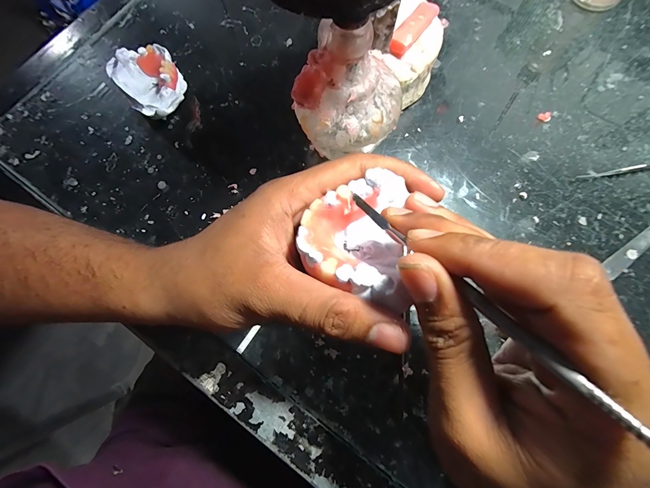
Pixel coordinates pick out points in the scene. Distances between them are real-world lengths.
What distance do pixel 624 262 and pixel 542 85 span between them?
0.535 ft

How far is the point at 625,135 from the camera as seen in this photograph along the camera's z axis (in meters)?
0.239

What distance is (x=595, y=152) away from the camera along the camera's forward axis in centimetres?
23.6

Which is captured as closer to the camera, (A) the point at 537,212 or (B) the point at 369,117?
(B) the point at 369,117

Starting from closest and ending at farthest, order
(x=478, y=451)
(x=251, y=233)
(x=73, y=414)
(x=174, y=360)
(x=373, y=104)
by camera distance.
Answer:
(x=478, y=451)
(x=251, y=233)
(x=373, y=104)
(x=174, y=360)
(x=73, y=414)

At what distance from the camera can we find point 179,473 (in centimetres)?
27.6

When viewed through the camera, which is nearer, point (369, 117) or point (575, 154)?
point (369, 117)

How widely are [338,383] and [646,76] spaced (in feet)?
1.225

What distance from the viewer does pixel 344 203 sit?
13.9 centimetres

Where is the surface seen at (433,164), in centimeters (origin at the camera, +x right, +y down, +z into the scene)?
(8.9, -6.6, 23.6)

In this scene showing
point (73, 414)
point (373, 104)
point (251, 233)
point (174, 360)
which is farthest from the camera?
point (73, 414)

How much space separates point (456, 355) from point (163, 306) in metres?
0.134

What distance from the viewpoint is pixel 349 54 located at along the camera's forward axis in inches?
6.18

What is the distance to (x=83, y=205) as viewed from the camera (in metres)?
0.235

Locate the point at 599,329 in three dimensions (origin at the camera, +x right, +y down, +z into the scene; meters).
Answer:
(0.068, 0.021, 0.070)

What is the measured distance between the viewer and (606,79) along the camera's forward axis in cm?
25.3

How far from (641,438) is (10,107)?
0.448 m

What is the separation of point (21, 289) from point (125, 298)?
0.196 ft

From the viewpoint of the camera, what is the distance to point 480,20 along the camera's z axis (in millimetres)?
273

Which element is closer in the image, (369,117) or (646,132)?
(369,117)

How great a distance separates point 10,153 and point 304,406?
12.96 inches

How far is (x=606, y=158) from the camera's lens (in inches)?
9.20

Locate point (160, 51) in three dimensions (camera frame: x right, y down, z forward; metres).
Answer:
(-0.138, -0.161, 0.239)
